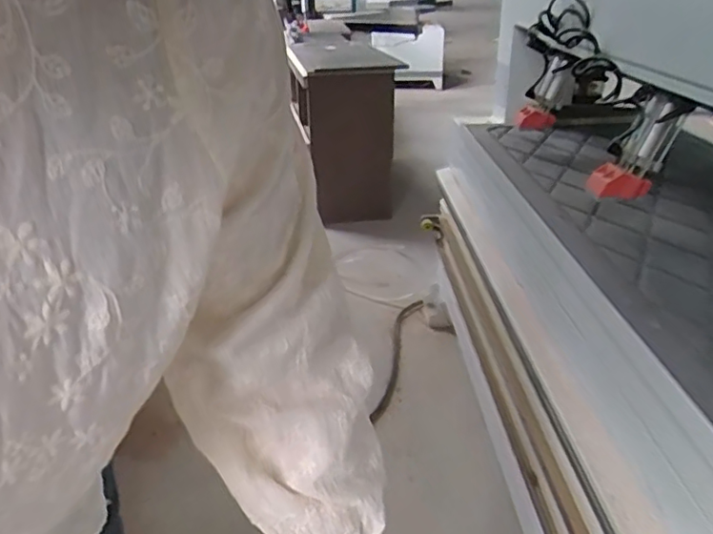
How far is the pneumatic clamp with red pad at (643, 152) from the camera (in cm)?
100.3
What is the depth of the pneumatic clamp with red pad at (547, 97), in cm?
141.4
